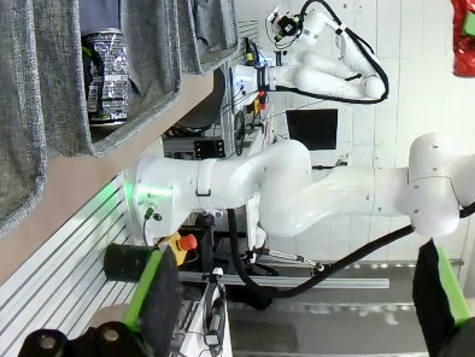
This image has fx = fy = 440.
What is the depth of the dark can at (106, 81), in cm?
50.4
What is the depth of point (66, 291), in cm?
67.2
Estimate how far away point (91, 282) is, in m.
0.756
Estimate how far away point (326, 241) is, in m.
3.922
